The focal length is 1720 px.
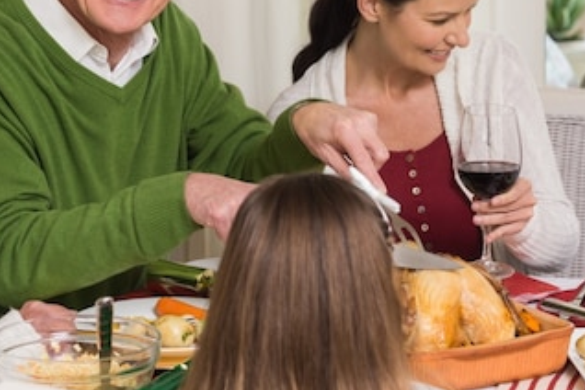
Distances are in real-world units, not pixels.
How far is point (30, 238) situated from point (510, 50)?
1.05 meters

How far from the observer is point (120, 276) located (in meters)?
2.61

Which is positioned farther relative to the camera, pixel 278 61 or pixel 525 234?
pixel 278 61

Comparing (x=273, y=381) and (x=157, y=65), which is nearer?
(x=273, y=381)

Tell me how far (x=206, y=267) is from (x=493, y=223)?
0.42 metres

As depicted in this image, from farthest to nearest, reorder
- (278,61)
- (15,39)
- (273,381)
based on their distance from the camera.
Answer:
(278,61) > (15,39) > (273,381)

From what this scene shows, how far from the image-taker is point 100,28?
2.57 metres

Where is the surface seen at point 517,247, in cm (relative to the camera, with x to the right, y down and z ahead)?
(34, 8, 262)

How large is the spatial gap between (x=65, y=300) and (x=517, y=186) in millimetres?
688

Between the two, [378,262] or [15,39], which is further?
[15,39]

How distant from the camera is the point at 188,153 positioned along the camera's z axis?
2779mm

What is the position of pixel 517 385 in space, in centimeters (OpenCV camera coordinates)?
(26, 22, 197)

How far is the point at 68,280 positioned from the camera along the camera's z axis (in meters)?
2.24

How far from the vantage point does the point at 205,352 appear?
147cm

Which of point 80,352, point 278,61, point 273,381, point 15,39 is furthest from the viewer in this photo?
point 278,61

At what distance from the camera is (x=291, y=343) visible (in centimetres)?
142

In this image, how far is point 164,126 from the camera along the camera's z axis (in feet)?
8.76

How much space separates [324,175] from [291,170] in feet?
3.42

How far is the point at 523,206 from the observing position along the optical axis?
2444 mm

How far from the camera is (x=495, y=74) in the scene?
2.89 m

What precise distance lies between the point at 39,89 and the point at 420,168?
26.4 inches

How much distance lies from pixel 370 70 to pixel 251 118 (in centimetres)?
27

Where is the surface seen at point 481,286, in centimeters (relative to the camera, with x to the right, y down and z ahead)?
(22, 10, 198)
